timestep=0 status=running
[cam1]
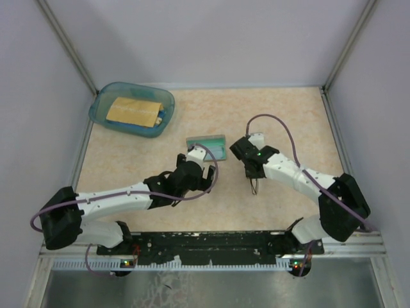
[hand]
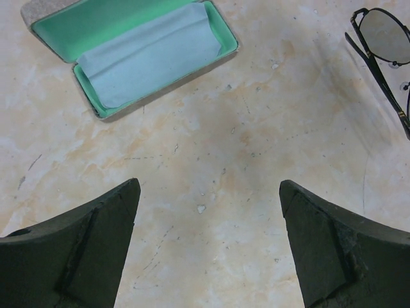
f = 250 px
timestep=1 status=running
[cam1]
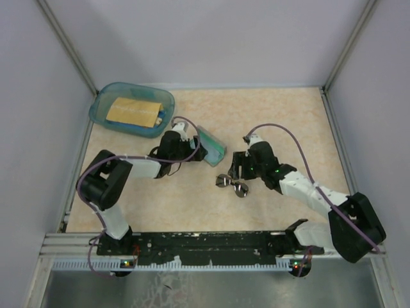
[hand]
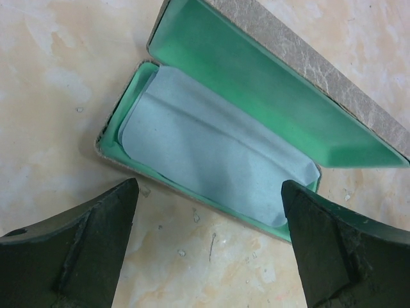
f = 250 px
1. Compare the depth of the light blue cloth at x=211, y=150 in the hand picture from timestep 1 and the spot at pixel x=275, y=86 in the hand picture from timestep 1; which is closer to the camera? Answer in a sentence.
In the comparison between the light blue cloth at x=211, y=150 in the hand picture from timestep 1 and the spot at pixel x=275, y=86 in the hand picture from timestep 1, the closer to the camera is the spot at pixel x=275, y=86 in the hand picture from timestep 1.
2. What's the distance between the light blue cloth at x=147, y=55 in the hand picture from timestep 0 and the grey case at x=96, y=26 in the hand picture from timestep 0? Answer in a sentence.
The vector from the light blue cloth at x=147, y=55 in the hand picture from timestep 0 to the grey case at x=96, y=26 in the hand picture from timestep 0 has a length of 2.1 in.
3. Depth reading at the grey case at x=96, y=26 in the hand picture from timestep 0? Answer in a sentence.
The z-distance from the camera to the grey case at x=96, y=26 in the hand picture from timestep 0 is 8.7 in.
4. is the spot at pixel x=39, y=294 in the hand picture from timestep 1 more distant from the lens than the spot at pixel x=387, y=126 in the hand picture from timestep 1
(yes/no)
No
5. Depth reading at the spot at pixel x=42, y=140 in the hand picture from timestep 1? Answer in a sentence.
The camera is separated from the spot at pixel x=42, y=140 in the hand picture from timestep 1 by 5.4 in.
